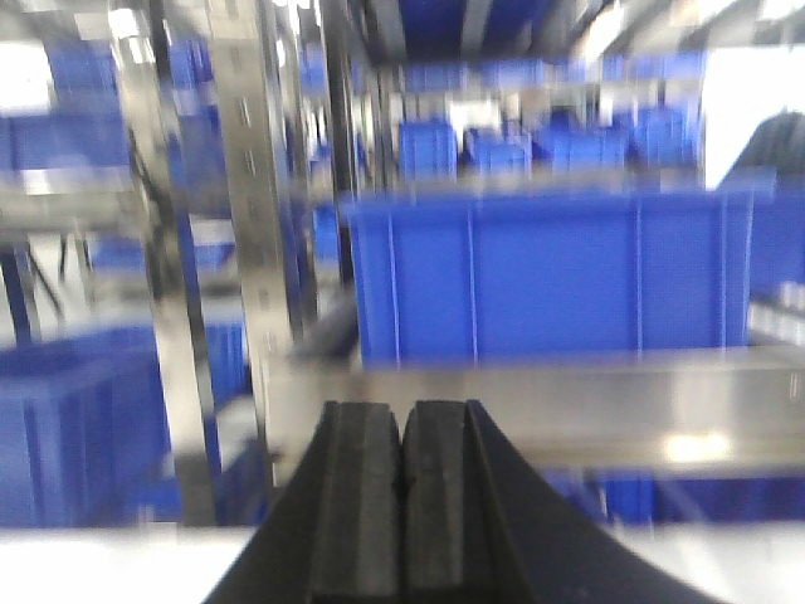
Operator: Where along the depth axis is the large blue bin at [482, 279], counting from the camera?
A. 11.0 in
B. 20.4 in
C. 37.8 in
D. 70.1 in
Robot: B
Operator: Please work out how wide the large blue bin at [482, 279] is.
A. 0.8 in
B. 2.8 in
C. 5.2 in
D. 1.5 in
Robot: C
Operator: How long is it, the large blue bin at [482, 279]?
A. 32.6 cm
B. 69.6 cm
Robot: A
